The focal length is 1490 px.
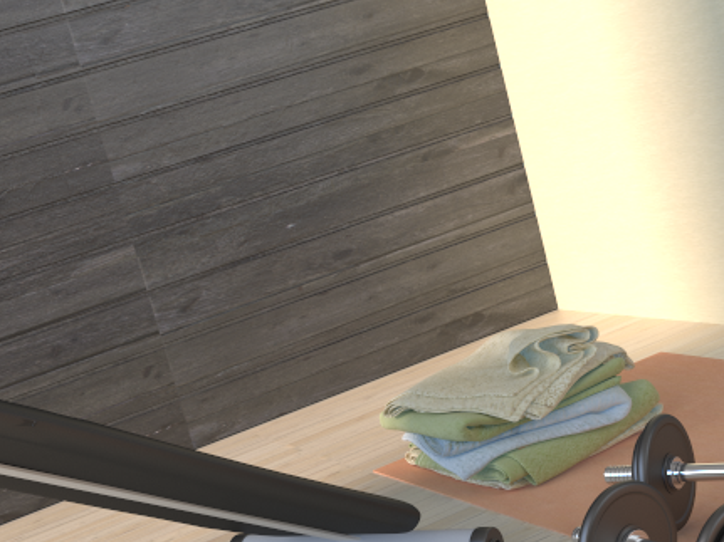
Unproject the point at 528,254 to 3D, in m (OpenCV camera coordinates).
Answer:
(0.42, -0.04, 3.79)

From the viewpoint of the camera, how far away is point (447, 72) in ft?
12.0

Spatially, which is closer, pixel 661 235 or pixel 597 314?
pixel 661 235

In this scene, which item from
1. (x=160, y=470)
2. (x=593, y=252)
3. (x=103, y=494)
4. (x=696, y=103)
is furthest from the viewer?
(x=593, y=252)

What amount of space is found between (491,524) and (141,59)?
1418 millimetres

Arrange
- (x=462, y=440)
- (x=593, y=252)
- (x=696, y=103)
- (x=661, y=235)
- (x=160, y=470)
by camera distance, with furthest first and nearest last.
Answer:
1. (x=593, y=252)
2. (x=661, y=235)
3. (x=696, y=103)
4. (x=462, y=440)
5. (x=160, y=470)

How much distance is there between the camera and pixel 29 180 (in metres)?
3.19

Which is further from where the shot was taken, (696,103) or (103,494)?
(696,103)

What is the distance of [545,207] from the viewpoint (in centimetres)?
375

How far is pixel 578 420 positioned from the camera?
261 cm

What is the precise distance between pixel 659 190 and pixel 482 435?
0.99 meters

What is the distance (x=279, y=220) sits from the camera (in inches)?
137

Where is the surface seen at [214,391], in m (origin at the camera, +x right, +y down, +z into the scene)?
(-0.34, 0.28, 3.41)

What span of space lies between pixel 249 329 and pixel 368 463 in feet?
2.02

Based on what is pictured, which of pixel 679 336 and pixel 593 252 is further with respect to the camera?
pixel 593 252

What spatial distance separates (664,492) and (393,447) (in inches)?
36.2

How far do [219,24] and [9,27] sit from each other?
0.48 meters

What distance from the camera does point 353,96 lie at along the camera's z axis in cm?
355

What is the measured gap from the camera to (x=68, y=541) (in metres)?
2.95

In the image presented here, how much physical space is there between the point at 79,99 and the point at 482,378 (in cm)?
113

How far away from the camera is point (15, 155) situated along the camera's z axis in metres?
3.18

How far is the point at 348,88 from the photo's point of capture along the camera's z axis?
11.6ft

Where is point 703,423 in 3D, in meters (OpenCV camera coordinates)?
(0.60, 0.27, 2.67)
